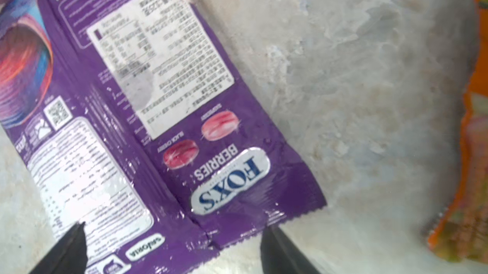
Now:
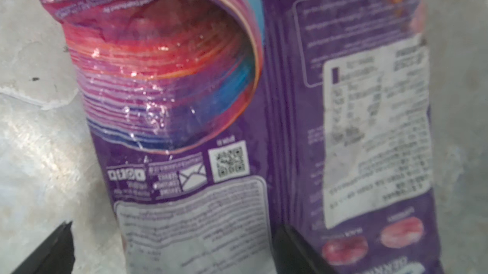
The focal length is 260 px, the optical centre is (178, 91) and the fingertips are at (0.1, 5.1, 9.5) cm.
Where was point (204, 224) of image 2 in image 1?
[61, 160]
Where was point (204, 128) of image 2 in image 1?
[36, 97]
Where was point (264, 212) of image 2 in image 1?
[97, 140]
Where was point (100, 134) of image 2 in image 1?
[4, 126]
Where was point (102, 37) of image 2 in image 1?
out of view
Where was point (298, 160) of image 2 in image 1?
[101, 96]
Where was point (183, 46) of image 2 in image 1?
[11, 57]
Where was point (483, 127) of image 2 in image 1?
[291, 21]
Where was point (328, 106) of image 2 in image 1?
[103, 55]
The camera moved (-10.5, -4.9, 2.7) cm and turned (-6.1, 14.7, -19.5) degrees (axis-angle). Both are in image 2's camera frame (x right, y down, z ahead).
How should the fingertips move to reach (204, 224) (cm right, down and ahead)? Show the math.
Match in image 1: (61, 160)
Lens distortion: small
With the camera's turn undone = (61, 160) rotated by (6.1, -14.7, 19.5) degrees = (-44, 79)
Shift in x = -44 − 204 = -248 px
Pixels from centre = -44 − 178 = -222 px
Depth = (focal length × move right − pixels from centre × move ahead) ÷ shift = (260 × (-10.5) − (-222) × 2.7) ÷ (-248) = (-2730 − (-599.4)) ÷ (-248) = -2130.6 ÷ (-248) = 8.6 cm
Right of the camera ≈ 0.9 cm
Down from the camera ≈ 4.1 cm
From the fingertips = (right, down, depth) − fingertips = (0.9, 4.1, 8.6) − (0.1, 5.1, 9.5) = (0.8, -1.0, -0.9) cm
Between the fingers? maybe
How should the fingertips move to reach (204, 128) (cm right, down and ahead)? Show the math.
Match in image 1: (36, 97)
Lens distortion: small
With the camera's turn undone = (36, 97) rotated by (6.1, -14.7, 19.5) degrees = (-56, -3)
Shift in x = -56 − 204 = -260 px
Pixels from centre = -56 − 178 = -234 px
Depth = (focal length × move right − pixels from centre × move ahead) ÷ shift = (260 × (-10.5) − (-234) × 2.7) ÷ (-260) = (-2730 − (-631.8)) ÷ (-260) = -2098.2 ÷ (-260) = 8.1 cm
Right of the camera = (x − centre x) × depth ÷ focal length = (204 − 178) × 8.1 ÷ 260 = 0.8 cm
Down from the camera = (y − centre y) × depth ÷ focal length = (128 − 91) × 8.1 ÷ 260 = 1.2 cm
From the fingertips = (right, down, depth) − fingertips = (0.8, 1.2, 8.1) − (0.1, 5.1, 9.5) = (0.7, -3.9, -1.4) cm
Between the fingers? no
